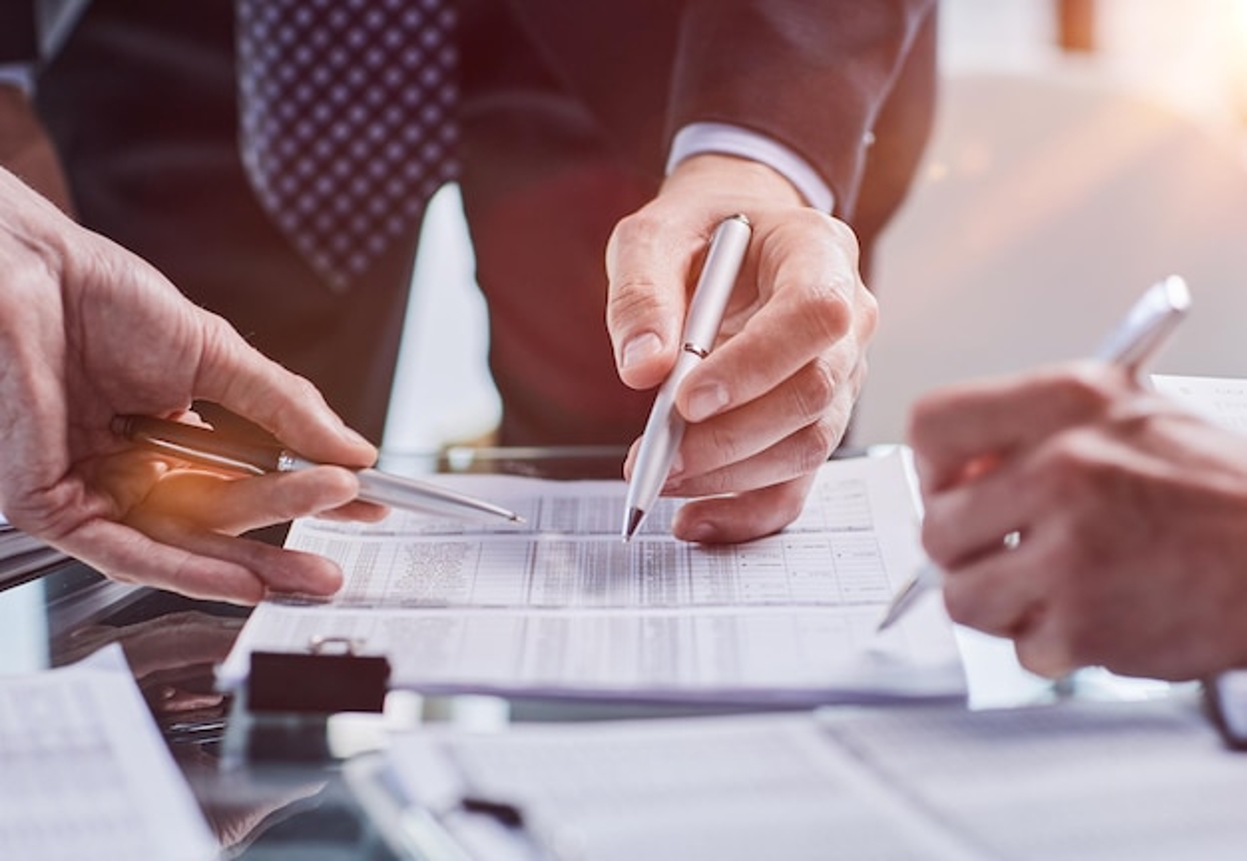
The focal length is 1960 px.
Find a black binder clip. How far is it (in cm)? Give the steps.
Position in the image: (307, 698)
Endpoints: (244, 734), (383, 656)
Apparent span = √((383 − 244)² + (734 − 656)²) = 159 px
Real span ≈ 4.7 cm
Distance = focal length × real span / apparent span = 1960 × 4.7 / 159 = 57.9 cm
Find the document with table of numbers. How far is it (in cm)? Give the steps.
Position in the image: (628, 596)
Endpoints: (263, 602), (939, 602)
Apparent span = 939 − 263 = 676 px
Real span ≈ 21.6 cm
Distance = focal length × real span / apparent span = 1960 × 21.6 / 676 = 62.6 cm
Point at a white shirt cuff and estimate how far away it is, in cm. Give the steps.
Position in the image: (751, 152)
Endpoints: (680, 130), (829, 188)
Apparent span = √((829 − 680)² + (188 − 130)²) = 160 px
Real span ≈ 6.4 cm
Distance = focal length × real span / apparent span = 1960 × 6.4 / 160 = 78.4 cm
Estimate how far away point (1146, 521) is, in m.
0.51
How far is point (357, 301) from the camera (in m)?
0.97
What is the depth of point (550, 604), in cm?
62.9
